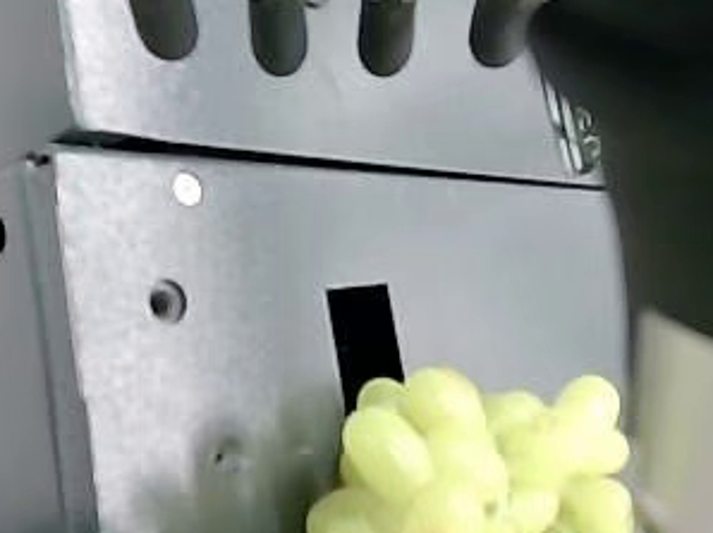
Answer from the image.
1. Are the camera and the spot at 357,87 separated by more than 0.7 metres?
No
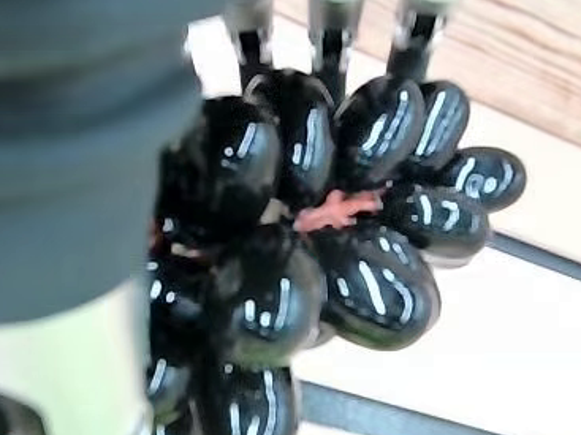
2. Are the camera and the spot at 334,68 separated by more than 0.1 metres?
Yes
